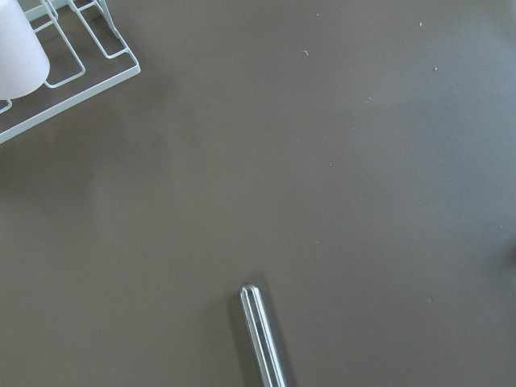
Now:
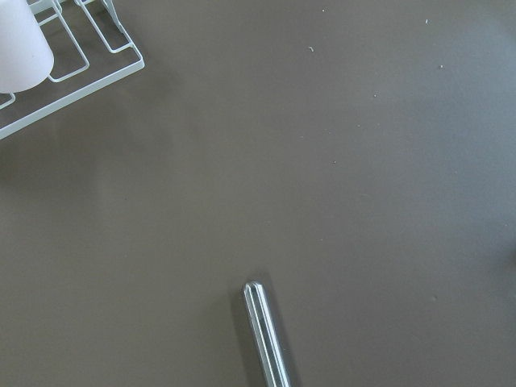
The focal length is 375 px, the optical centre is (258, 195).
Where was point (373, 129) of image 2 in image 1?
[368, 131]
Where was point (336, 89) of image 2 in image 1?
[331, 93]
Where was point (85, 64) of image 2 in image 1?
[81, 69]
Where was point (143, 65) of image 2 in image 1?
[138, 70]
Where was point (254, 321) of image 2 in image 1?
[250, 324]
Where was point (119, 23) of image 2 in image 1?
[115, 29]
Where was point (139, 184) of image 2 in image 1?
[135, 188]
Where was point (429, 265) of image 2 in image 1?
[424, 267]
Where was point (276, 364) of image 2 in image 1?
[272, 367]
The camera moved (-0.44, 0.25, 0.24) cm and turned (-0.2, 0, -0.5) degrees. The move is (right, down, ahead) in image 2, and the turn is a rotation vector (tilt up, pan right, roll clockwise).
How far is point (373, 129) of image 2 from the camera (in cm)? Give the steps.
Match in image 1: (368, 131)
Lens distortion: small
Corrected for the turn = (368, 131) rotated by (0.2, 0, 0.5) degrees = (369, 131)
Disparity in x = 369 - 373 = -4 px, too small to triangulate
Estimated depth ≈ 46.2 cm
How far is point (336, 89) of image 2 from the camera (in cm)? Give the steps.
Match in image 1: (331, 93)
Lens distortion: small
Corrected for the turn = (331, 93) rotated by (0.2, 0, 0.5) degrees = (332, 92)
Disparity in x = 332 - 336 = -4 px, too small to triangulate
Estimated depth ≈ 47.0 cm
